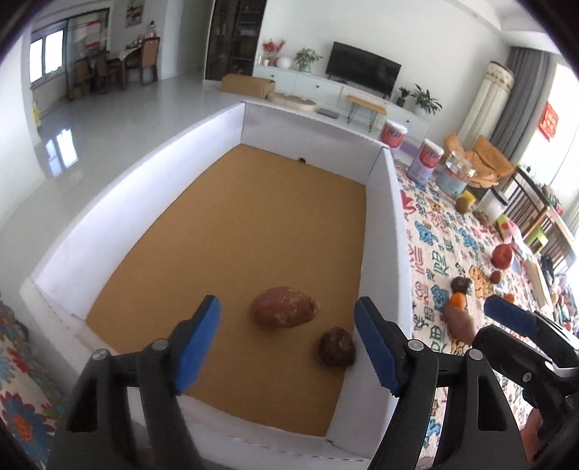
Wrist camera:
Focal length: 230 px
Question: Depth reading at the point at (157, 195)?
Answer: about 26 centimetres

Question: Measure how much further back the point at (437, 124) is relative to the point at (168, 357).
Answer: about 218 centimetres

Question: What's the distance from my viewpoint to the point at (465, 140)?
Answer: about 200 centimetres

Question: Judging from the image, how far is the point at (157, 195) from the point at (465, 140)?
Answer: about 315 centimetres

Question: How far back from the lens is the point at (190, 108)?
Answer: about 200 centimetres

